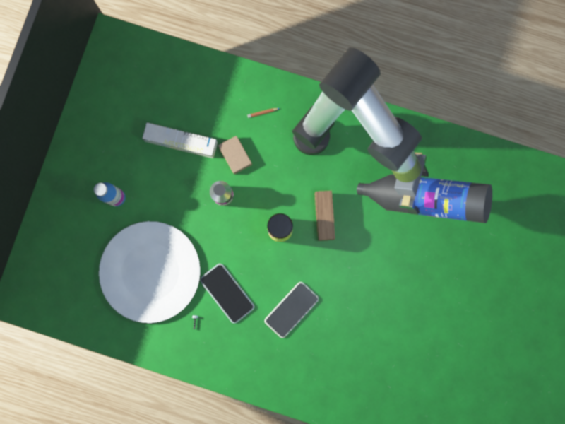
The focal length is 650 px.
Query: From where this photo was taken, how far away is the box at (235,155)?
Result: It's about 5.7 feet away.
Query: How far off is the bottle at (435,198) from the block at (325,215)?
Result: I get 1.1 feet.
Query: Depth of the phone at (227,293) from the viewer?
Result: I'd say 5.7 feet.
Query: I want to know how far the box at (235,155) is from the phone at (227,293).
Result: Approximately 1.2 feet.
